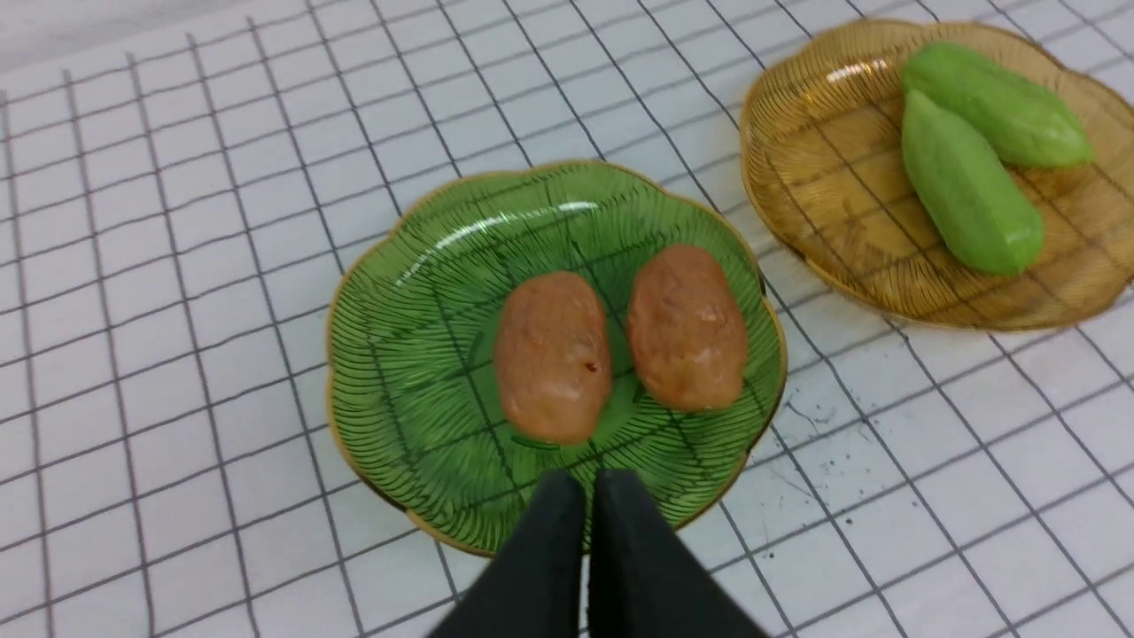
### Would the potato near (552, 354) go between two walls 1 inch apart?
No.

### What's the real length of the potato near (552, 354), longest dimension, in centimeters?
9.0

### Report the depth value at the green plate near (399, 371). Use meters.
0.460

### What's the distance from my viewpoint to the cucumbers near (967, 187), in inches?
18.5

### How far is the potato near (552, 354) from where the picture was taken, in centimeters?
39.9

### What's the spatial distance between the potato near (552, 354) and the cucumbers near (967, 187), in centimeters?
26.9

